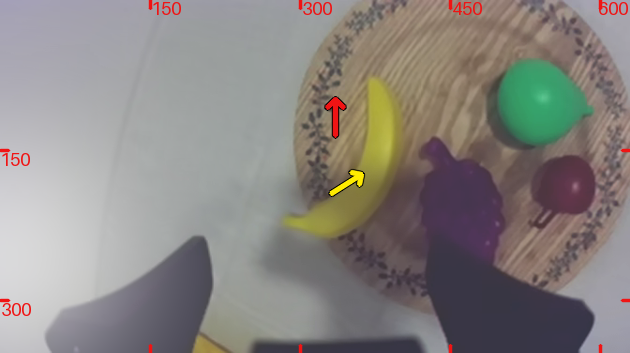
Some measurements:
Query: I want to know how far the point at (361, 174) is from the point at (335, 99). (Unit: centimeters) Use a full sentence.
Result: In the real scene, the point at (361, 174) and the point at (335, 99) are separated by 7.7 cm, point to point.
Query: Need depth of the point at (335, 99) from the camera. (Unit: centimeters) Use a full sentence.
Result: The distance between the lens and the point at (335, 99) is 32.4 cm.
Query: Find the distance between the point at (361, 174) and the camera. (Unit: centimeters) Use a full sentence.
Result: Relative to the camera, the point at (361, 174) sits at a depth of 29.6 cm.
